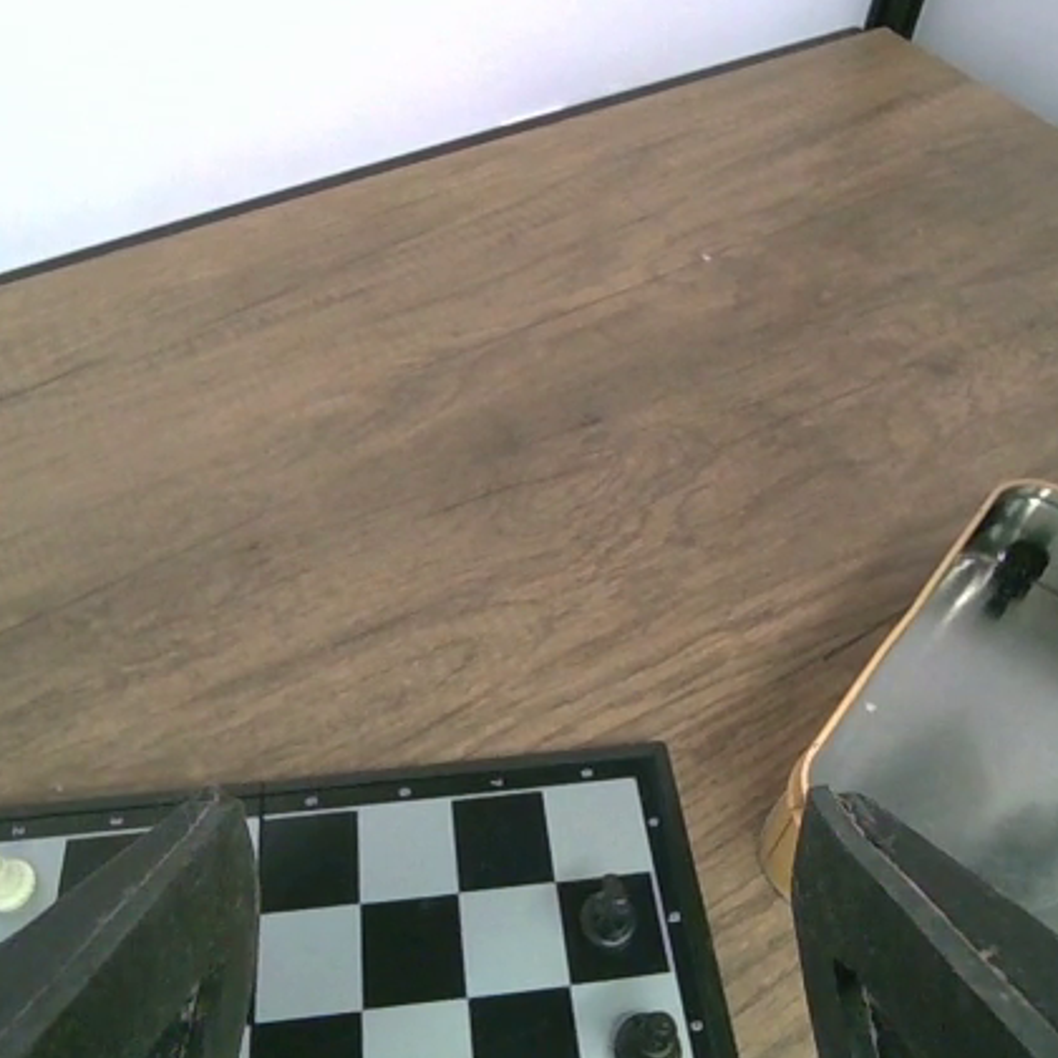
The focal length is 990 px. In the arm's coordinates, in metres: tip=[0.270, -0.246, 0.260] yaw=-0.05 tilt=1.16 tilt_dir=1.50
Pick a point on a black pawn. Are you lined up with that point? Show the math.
Black pawn: pixel (648, 1049)
Spot straight below the gripper: below the picture
Error right in the picture: about 0.042 m
Error up in the picture: about 0.032 m
Picture right, in the arm's axes = (cos(yaw), sin(yaw)) = (cos(-0.05), sin(-0.05)) = (0.999, -0.050)
Picture up, in the arm's axes = (-sin(yaw), cos(yaw)) = (0.050, 0.999)
Move = error right * picture right + error up * picture up = 0.042 * (0.999, -0.050) + 0.032 * (0.050, 0.999) = (0.044, 0.030) m
Target = tip + move = (0.270, -0.246) + (0.044, 0.030) = (0.314, -0.216) m
Distance to move = sqrt(0.044^2 + 0.030^2) = 0.053 m
Lined up (within 0.02 m)? 0.053 >= 0.02, so no
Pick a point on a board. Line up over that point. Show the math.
Board: pixel (429, 961)
Spot straight below the gripper: below the picture
Error right in the picture: about -0.023 m
Error up in the picture: about 0.058 m
Picture right, in the arm's axes = (cos(yaw), sin(yaw)) = (cos(-0.05), sin(-0.05)) = (0.999, -0.050)
Picture up, in the arm's axes = (-sin(yaw), cos(yaw)) = (0.050, 0.999)
Move = error right * picture right + error up * picture up = -0.023 * (0.999, -0.050) + 0.058 * (0.050, 0.999) = (-0.020, 0.059) m
Target = tip + move = (0.270, -0.246) + (-0.020, 0.059) = (0.250, -0.187) m
Distance to move = sqrt((-0.020)^2 + 0.059^2) = 0.062 m
Lined up to begin with (within 0.02 m)? 0.062 >= 0.02, so no
